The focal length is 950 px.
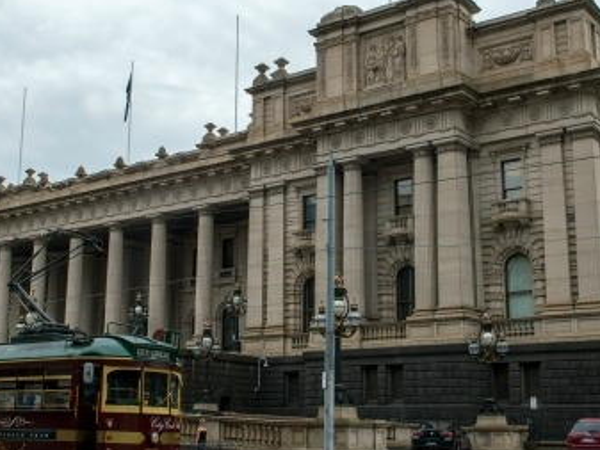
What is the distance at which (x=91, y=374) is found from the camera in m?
19.2

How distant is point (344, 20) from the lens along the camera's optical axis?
155 feet

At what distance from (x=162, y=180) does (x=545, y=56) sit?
25.0 metres

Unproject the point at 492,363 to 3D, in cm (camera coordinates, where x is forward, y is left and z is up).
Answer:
(3985, -796, -577)

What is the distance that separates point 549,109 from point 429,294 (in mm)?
9531

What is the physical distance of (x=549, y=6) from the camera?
42.8 metres

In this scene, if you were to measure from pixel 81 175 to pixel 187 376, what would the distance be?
2500 cm

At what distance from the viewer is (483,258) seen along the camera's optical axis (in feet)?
142

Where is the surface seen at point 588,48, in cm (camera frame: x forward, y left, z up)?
(4191, -1240, 759)

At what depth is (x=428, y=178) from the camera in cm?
4371

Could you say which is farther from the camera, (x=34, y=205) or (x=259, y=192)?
(x=34, y=205)

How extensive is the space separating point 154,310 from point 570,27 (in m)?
28.3

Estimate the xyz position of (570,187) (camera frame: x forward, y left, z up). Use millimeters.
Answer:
(41045, -11441, 1575)

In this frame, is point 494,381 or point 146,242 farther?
point 146,242

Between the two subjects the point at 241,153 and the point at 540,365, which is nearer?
the point at 540,365

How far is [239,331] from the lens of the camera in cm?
5306

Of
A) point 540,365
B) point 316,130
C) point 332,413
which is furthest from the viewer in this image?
point 316,130

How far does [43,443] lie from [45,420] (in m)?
0.49

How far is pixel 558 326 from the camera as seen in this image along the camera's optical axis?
1553 inches

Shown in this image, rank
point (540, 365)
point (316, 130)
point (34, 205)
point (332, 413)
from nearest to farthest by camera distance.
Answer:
point (332, 413) < point (540, 365) < point (316, 130) < point (34, 205)

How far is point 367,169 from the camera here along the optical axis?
47.4 meters

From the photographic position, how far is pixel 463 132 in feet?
142

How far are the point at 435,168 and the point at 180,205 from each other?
62.3 feet
